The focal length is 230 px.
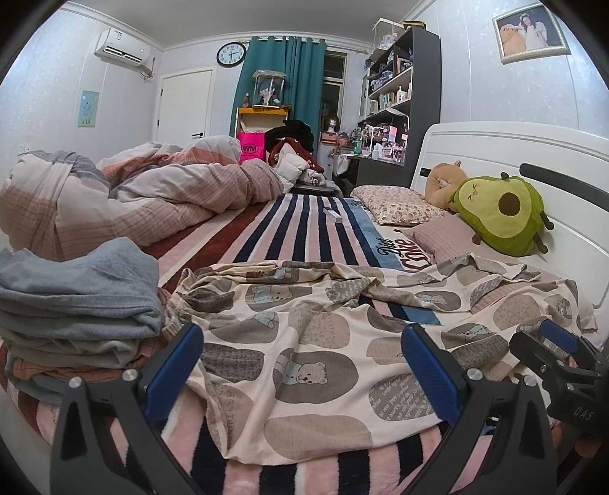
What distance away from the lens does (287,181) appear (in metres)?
1.94

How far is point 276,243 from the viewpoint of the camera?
671 mm

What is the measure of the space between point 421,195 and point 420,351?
4.759ft

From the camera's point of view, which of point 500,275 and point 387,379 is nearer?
point 387,379

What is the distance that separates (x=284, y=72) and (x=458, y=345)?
125.02 inches

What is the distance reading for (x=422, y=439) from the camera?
0.17 metres

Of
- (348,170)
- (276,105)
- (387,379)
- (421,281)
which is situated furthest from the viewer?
(276,105)

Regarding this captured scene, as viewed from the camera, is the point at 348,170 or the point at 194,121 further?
the point at 194,121

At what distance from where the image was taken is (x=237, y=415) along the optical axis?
20.1cm

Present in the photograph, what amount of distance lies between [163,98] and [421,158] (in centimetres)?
343.6

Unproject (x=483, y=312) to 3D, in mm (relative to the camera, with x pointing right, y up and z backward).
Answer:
(345, -107, -338)

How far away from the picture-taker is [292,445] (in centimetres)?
17.5

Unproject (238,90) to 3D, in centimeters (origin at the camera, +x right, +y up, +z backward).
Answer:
(-81.1, 209.6, -233.2)

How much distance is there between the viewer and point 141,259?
0.865 ft

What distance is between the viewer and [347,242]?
728 mm

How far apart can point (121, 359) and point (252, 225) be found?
0.66 meters

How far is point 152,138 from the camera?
2.61 m
